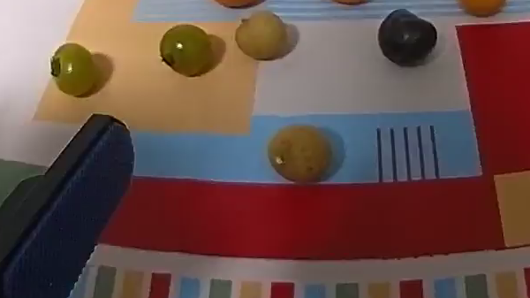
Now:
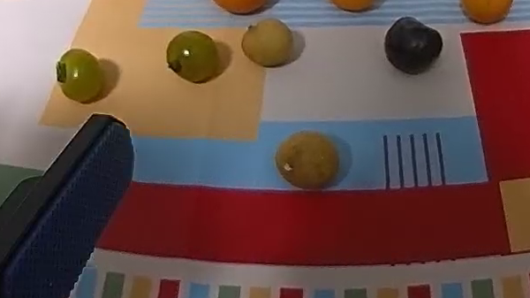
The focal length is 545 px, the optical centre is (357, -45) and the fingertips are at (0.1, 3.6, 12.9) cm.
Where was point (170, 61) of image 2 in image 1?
[163, 55]
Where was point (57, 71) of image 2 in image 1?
[52, 65]
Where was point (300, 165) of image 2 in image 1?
[291, 158]
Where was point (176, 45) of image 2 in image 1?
[169, 39]
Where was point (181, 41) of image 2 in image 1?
[175, 34]
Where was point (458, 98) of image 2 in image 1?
[452, 91]
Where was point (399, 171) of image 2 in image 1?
[392, 164]
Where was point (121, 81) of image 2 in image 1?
[115, 75]
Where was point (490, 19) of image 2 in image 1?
[486, 12]
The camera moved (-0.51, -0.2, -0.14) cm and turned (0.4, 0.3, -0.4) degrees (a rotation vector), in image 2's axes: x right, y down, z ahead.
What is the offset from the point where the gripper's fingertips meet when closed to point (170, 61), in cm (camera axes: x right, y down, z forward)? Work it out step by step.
Match in image 1: (163, 55)
Lens distortion: large, but it mostly cancels out here
Without the rotation = (163, 55) rotated by (-0.4, -0.3, 0.4) degrees = (159, 58)
Shift in x = 159 - 170 = -11 px
Pixels from centre = 159 - 357 = -198 px
Depth = (focal length * move right - pixels from centre * move ahead) / shift = (545 * (-0.51) - (-198) * (-0.14)) / (-11) = (-277.95 - 27.72) / (-11) = -305.67 / (-11) = 27.8 cm
Right of the camera: about -10.1 cm
Down from the camera: about 5.7 cm
Offset = (right, down, depth) - fingertips = (-10.1, 5.7, 27.8) - (0.1, 3.6, 12.9) = (-10.2, 2.1, 14.9) cm
If I closed now, would that point be between the fingertips? no
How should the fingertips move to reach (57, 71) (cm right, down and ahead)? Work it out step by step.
Match in image 1: (52, 65)
Lens distortion: too large to triangulate
Estimated depth: about 25.7 cm
Right of the camera: about -16.1 cm
Down from the camera: about 6.2 cm
Offset = (right, down, depth) - fingertips = (-16.1, 6.2, 25.7) - (0.1, 3.6, 12.9) = (-16.2, 2.6, 12.8) cm
If I closed now, would that point be between the fingertips? no
